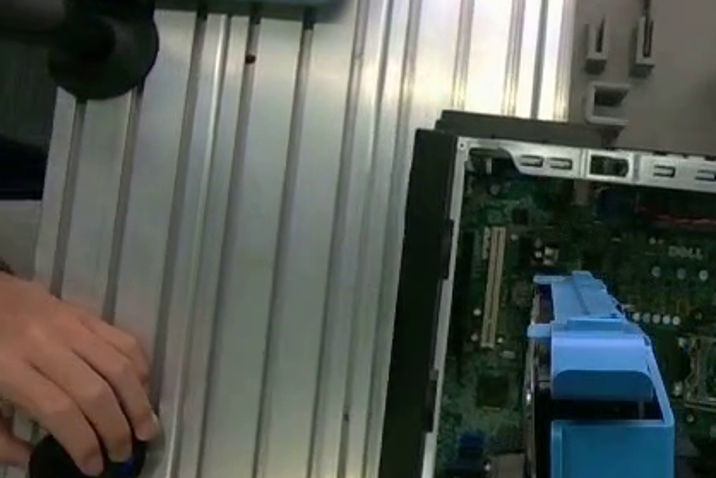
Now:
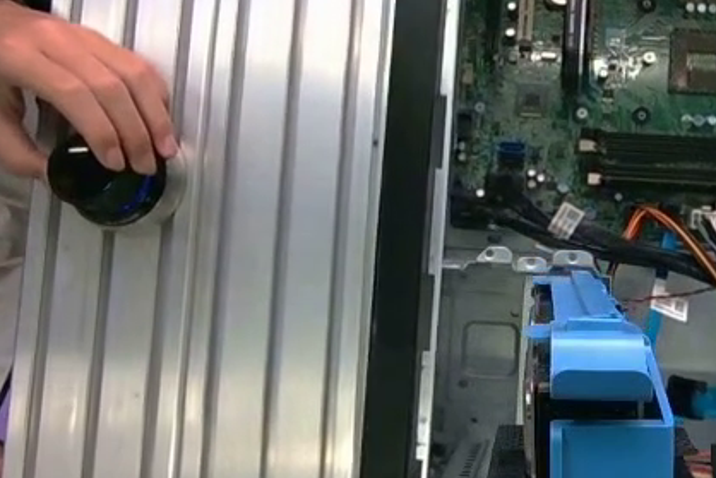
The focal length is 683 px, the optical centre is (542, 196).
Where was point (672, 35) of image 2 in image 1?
hidden
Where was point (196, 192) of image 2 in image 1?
[172, 458]
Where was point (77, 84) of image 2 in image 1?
[66, 403]
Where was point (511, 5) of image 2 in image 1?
[476, 311]
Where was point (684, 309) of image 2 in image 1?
out of view
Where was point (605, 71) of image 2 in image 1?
hidden
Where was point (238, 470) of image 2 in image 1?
out of view
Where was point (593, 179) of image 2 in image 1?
out of view
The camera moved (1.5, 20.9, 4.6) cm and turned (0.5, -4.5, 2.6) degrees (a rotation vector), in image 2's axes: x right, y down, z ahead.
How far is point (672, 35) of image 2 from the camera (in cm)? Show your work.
Match in image 1: hidden, so can't triangulate
Depth by eye ≈ 44.1 cm
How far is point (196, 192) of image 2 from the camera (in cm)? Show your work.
Match in image 1: (172, 458)
Lens distortion: small
With the camera's turn undone = (172, 458) rotated by (-0.5, 4.5, -2.6) degrees = (249, 470)
Disparity in y = 470 - 192 = 278 px
Pixels from centre = 470 - 196 = 274 px
Depth = (focal length · move down - pixels from centre · move ahead) / disparity = (683 · 20.9 - 274 · 4.6) / 278 = (14274.7 - 1260.4) / 278 = 13014.3 / 278 = 46.8 cm
